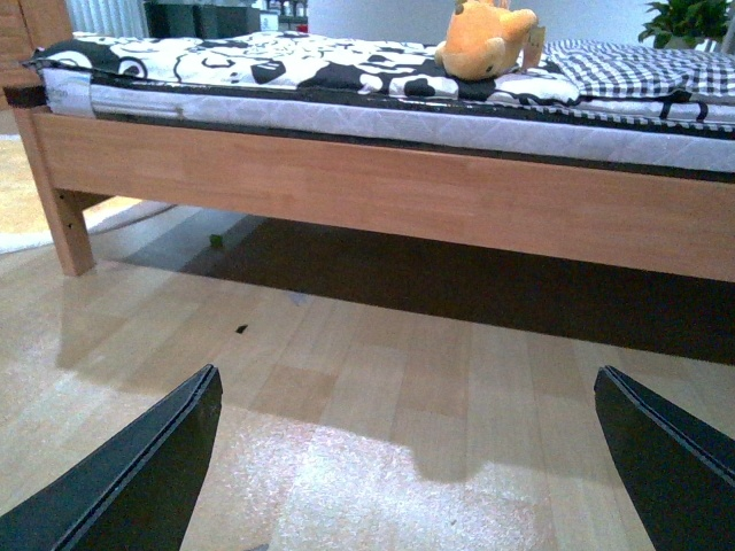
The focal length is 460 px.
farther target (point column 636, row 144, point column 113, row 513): point column 636, row 144
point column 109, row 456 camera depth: 2.9 inches
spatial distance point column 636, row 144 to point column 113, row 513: 35.6 inches
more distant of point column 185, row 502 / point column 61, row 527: point column 185, row 502
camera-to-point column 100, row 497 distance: 2.6 inches
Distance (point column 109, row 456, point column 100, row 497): 0.3 inches
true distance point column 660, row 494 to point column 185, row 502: 3.4 inches
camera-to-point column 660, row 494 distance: 3.3 inches
